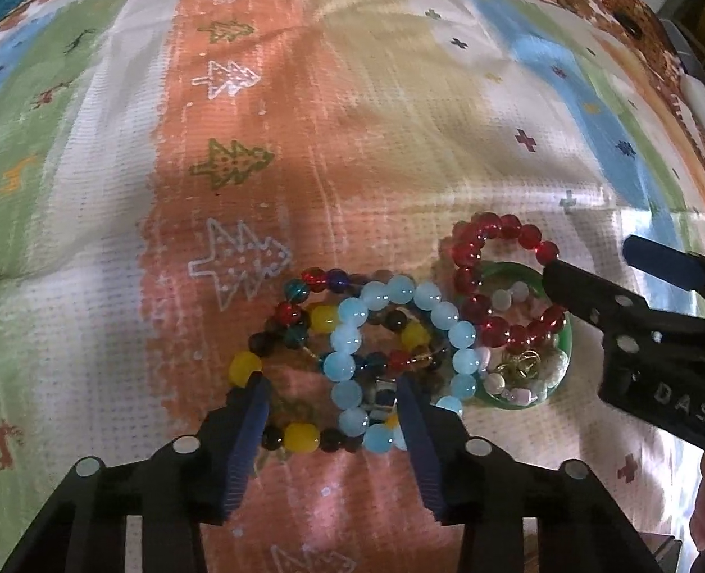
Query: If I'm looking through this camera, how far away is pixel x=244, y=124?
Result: roughly 16.8 centimetres
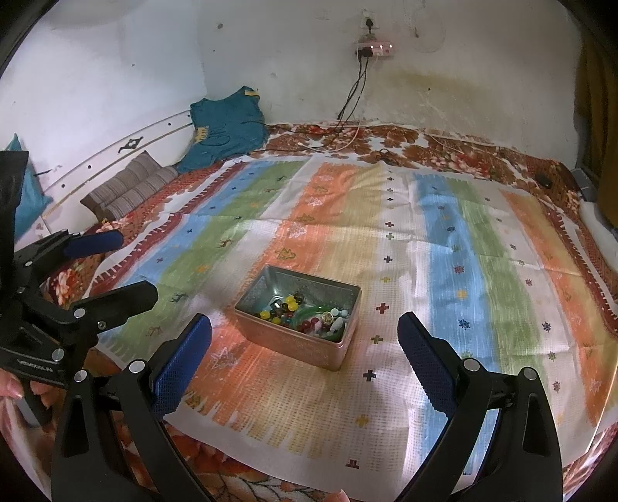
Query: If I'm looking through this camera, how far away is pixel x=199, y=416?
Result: roughly 20.0 centimetres
